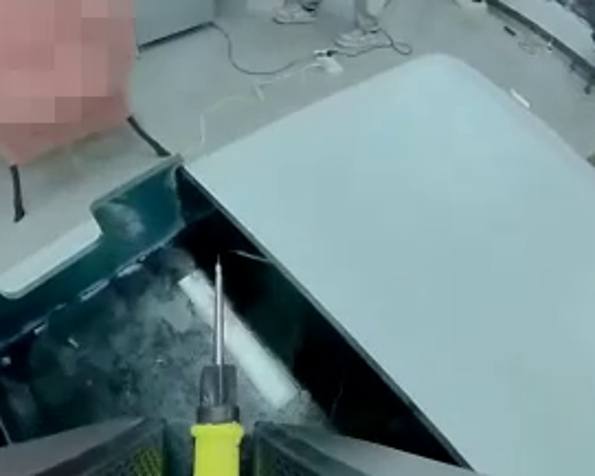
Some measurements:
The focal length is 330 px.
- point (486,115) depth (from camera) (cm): 29
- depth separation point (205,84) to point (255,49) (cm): 24
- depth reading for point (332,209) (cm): 19
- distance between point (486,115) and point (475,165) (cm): 9
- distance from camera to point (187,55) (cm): 166
